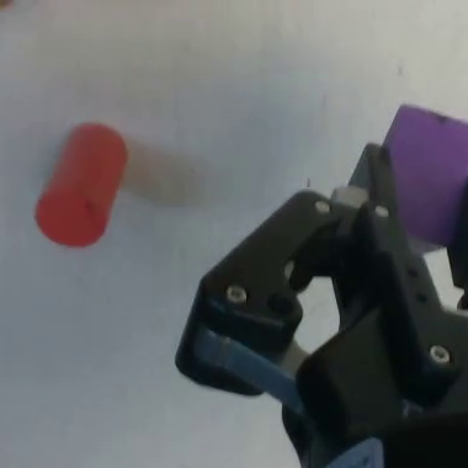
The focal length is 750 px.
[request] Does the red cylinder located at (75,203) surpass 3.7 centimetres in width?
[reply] no
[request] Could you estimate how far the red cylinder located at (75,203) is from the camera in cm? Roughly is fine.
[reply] roughly 31 centimetres
